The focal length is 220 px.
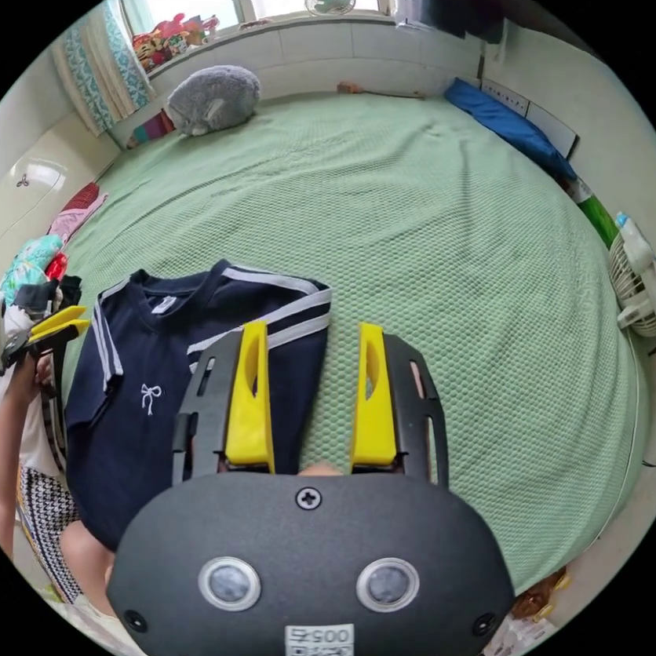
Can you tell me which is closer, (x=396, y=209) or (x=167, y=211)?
(x=396, y=209)

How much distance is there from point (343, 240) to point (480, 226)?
207 mm

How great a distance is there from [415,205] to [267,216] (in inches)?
8.41

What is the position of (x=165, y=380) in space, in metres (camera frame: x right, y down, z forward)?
(-0.187, 0.060, 0.205)

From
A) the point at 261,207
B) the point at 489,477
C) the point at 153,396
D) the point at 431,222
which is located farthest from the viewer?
the point at 261,207

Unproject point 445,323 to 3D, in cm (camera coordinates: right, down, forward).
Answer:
(11.7, -0.5, 20.1)

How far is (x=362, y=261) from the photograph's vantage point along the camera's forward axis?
0.776 feet

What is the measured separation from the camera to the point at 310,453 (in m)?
0.17

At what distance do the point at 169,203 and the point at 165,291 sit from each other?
0.913ft

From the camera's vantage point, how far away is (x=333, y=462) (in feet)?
0.54

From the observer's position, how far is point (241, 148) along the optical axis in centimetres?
45.0

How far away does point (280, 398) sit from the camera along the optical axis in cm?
18.0

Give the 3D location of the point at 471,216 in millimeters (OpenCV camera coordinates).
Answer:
(214, -166, 262)

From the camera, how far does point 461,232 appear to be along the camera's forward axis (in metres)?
0.25

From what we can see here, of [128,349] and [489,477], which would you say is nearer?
[489,477]

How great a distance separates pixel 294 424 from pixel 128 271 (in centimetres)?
40.5

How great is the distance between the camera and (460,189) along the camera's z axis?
0.29m

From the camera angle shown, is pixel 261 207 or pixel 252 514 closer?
pixel 252 514

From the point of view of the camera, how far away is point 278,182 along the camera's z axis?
1.051 feet

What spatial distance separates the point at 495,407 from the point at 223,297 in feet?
0.99

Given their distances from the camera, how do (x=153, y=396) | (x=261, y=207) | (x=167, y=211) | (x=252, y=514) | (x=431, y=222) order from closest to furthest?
(x=252, y=514)
(x=153, y=396)
(x=431, y=222)
(x=261, y=207)
(x=167, y=211)

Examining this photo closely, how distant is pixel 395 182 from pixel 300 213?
0.538ft

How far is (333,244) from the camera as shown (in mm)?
251
